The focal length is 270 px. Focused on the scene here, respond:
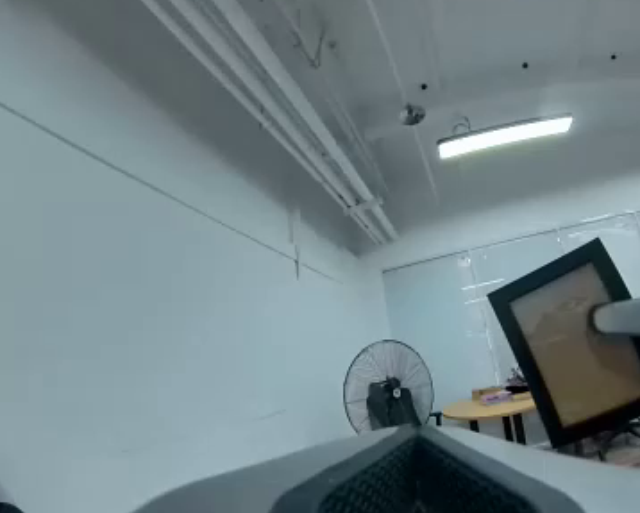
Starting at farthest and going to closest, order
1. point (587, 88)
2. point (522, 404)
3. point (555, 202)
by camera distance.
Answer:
point (555, 202)
point (587, 88)
point (522, 404)

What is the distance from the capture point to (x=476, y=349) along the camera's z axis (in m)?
2.418

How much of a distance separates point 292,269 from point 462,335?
192.2cm

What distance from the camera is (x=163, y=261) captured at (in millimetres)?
1240

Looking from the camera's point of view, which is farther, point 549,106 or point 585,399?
point 549,106

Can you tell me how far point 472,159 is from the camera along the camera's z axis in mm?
3113

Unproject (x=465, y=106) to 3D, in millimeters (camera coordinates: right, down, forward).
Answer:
(1346, -1583, 2304)

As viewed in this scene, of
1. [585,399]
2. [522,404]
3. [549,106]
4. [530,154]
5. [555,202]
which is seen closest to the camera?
[585,399]

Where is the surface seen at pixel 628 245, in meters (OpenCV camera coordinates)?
(3.407, -0.260, 1.771)

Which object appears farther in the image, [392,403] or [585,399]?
[392,403]

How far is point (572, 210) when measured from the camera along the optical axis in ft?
7.415

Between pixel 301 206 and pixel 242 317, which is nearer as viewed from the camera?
pixel 242 317

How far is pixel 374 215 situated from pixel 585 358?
2.838 metres

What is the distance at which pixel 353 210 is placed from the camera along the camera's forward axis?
100.85 inches

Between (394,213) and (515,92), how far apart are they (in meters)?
2.021

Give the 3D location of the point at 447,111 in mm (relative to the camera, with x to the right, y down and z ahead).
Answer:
(1193, -1532, 2406)

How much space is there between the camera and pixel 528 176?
8.763ft

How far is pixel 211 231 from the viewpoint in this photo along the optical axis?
1548 mm

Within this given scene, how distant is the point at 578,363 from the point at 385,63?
2.929 m

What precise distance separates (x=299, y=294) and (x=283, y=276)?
216mm

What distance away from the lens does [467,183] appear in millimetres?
3060

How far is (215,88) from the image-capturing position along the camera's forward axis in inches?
72.68

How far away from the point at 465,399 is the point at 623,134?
14.078 feet
